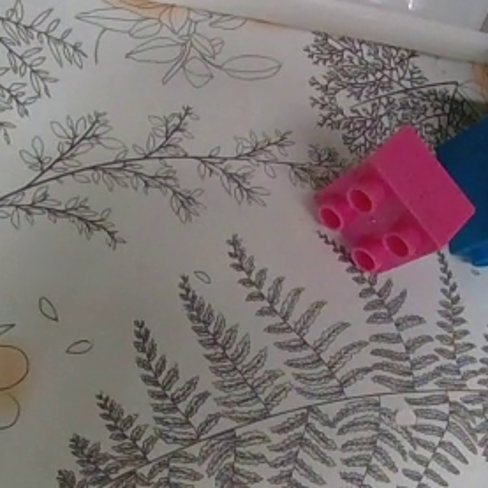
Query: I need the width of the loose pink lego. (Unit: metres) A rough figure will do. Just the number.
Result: 0.04
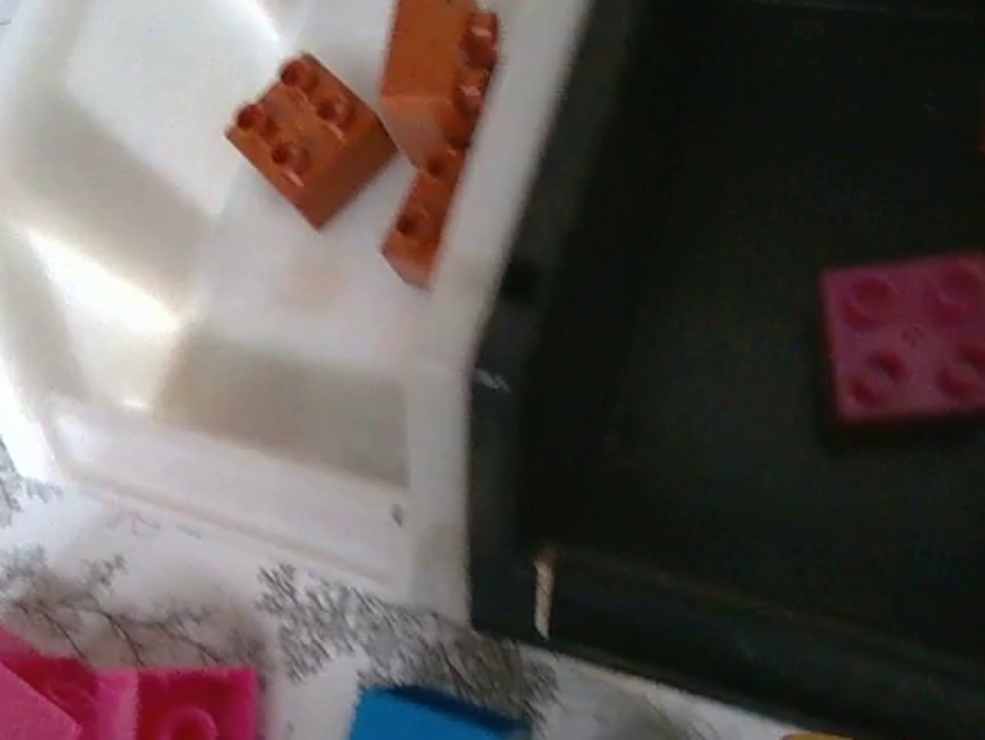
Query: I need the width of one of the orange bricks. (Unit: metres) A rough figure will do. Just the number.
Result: 0.03
